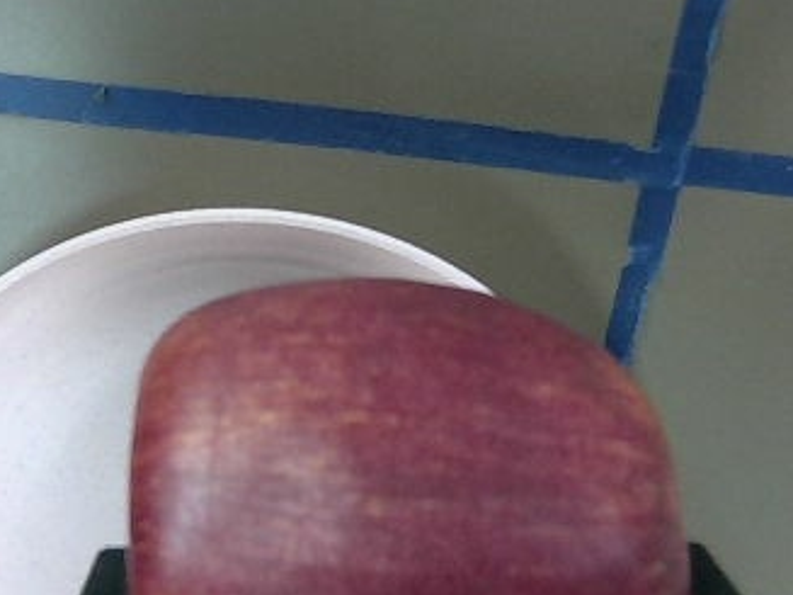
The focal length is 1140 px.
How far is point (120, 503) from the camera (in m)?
0.305
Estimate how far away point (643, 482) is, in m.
0.133
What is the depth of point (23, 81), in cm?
27.1
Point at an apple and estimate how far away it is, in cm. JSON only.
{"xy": [408, 557], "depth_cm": 12.0}
